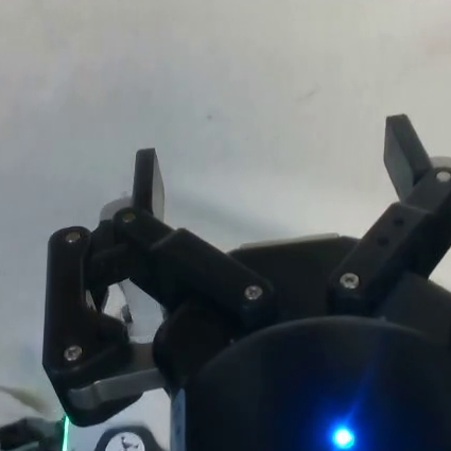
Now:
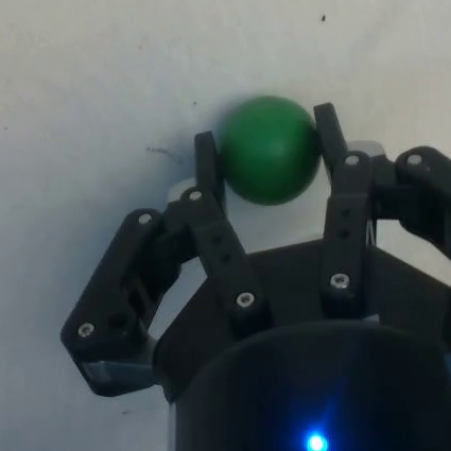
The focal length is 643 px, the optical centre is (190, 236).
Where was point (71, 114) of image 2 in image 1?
out of view
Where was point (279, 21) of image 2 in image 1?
out of view
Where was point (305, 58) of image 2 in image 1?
out of view
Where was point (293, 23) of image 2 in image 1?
out of view
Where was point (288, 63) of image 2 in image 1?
out of view
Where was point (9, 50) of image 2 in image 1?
out of view
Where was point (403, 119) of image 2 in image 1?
out of view
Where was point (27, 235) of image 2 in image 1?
out of view
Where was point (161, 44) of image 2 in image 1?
out of view
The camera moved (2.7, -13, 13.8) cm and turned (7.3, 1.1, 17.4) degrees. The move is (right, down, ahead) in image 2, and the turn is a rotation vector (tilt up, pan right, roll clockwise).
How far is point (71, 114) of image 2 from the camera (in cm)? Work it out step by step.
In image 1: out of view, so can't triangulate
Estimated depth ≈ 26.4 cm
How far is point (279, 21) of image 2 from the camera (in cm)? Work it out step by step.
In image 1: out of view, so can't triangulate
Estimated depth ≈ 25.9 cm
